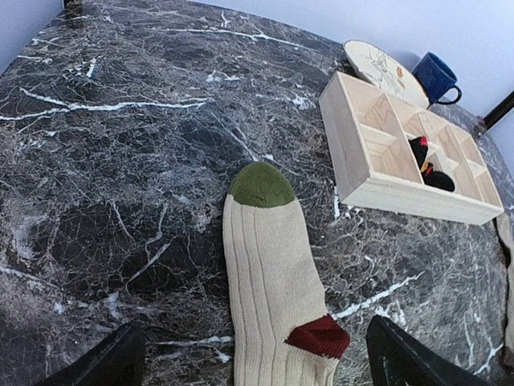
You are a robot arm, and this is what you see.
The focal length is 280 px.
**Question:** pointing line of jaws within 2 inches of the sock
Yes or no?
**Answer:** No

**Question:** What forward advance puts the fingertips level with the sock, in inches?
**Answer:** 2.4 inches

